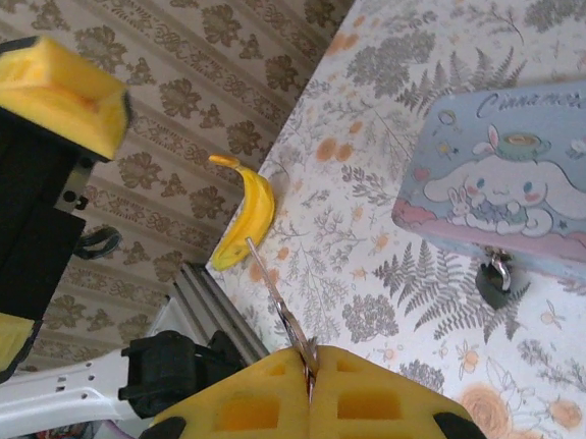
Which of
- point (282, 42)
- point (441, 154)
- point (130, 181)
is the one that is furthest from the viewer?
point (282, 42)

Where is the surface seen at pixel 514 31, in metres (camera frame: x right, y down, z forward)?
(0.238, -0.203, 0.416)

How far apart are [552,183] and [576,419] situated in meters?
0.160

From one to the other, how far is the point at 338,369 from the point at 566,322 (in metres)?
0.287

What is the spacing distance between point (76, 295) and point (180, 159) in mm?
299

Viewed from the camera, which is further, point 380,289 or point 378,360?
point 380,289

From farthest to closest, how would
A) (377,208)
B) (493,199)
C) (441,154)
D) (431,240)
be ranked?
1. (377,208)
2. (431,240)
3. (441,154)
4. (493,199)

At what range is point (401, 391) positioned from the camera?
0.069 m

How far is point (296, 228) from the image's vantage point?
0.565m

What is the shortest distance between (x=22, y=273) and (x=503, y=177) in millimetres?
303

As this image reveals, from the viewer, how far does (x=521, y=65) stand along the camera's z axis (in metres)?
0.395

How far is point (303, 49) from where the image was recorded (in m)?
0.755

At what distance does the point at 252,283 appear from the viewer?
1.945 ft

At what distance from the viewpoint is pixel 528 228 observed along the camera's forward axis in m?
0.260

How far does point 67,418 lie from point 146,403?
0.080 metres

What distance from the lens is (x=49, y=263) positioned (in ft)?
0.634

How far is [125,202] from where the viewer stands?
0.688 m

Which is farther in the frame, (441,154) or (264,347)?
(264,347)

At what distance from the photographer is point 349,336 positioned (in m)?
0.427

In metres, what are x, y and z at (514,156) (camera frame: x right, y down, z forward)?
(0.162, -0.046, 0.286)

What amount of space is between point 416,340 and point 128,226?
1.753ft

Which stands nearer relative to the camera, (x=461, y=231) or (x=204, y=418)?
(x=204, y=418)

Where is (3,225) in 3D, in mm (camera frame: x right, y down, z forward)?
(-132, 3, 183)
